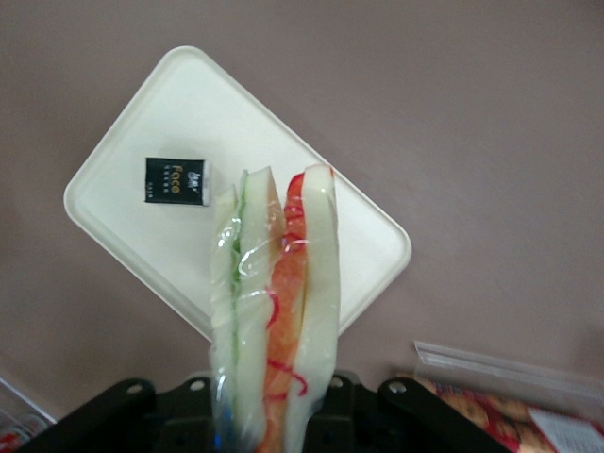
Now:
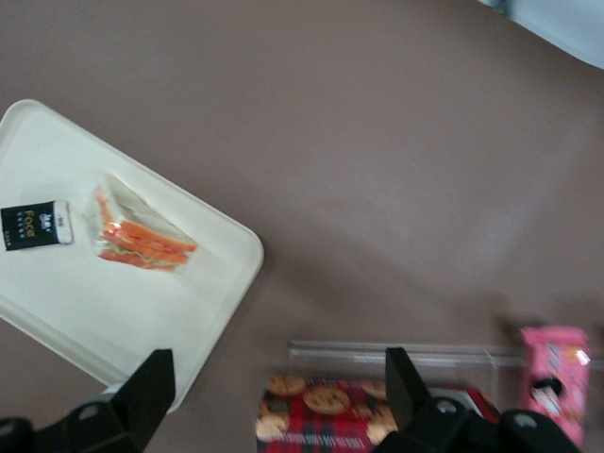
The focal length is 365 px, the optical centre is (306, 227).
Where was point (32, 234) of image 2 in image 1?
[177, 191]
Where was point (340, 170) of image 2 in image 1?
[503, 184]
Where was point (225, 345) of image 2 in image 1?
[348, 334]
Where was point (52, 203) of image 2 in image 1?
[202, 162]
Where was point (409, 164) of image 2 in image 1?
[574, 192]
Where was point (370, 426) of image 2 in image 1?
[521, 446]
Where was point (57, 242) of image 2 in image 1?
[200, 203]
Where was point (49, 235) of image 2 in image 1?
[194, 195]
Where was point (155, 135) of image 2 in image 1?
[318, 110]
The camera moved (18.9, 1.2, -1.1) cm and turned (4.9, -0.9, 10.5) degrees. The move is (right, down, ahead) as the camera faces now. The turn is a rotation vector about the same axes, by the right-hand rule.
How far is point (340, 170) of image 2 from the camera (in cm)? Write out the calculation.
Match in image 1: (503, 184)
Lens distortion: small
Without the rotation = (503, 184) rotated by (-4.9, 0.9, -10.5) degrees = (500, 179)
Disparity in x = 500 - 340 = 160 px
Pixels from centre = 500 - 306 = 194 px
Depth = (focal length * move right - pixels from centre * move ahead) / disparity = (365 * 18.9 - 194 * (-1.1)) / 160 = (6898.5 - (-213.4)) / 160 = 7111.9 / 160 = 44.4 cm
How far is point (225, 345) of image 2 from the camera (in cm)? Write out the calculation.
Match in image 1: (348, 334)
Lens distortion: small
Without the rotation = (348, 334) rotated by (-4.9, 0.9, -10.5) degrees = (377, 359)
Disparity in x = 377 - 225 = 152 px
Pixels from centre = 377 - 306 = 71 px
Depth = (focal length * move right - pixels from centre * move ahead) / disparity = (365 * 18.9 - 71 * (-1.1)) / 152 = (6898.5 - (-78.1)) / 152 = 6976.6 / 152 = 45.9 cm
